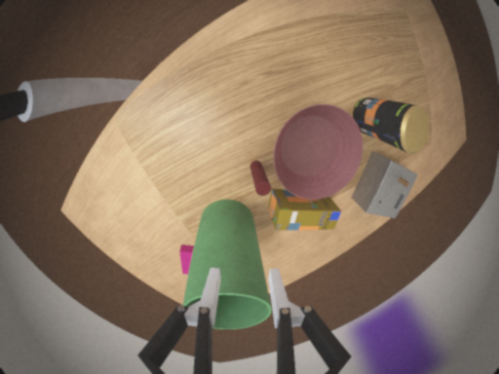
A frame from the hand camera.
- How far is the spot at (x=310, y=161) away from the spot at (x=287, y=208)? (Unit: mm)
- 95 millimetres
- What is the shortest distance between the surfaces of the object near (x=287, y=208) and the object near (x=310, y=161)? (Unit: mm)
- 8 millimetres
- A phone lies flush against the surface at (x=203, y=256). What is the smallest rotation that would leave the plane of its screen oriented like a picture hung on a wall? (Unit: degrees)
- 1 deg
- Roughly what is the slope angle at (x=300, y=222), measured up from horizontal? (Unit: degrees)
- 0 deg
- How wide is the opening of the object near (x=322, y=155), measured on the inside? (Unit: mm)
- 143 millimetres
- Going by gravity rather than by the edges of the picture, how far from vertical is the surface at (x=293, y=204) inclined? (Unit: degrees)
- 0 deg
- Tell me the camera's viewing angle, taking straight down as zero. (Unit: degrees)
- 27 deg
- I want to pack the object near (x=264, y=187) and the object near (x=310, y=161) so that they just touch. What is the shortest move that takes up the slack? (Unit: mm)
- 13 millimetres
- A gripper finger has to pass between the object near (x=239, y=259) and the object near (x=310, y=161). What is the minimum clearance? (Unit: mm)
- 78 millimetres
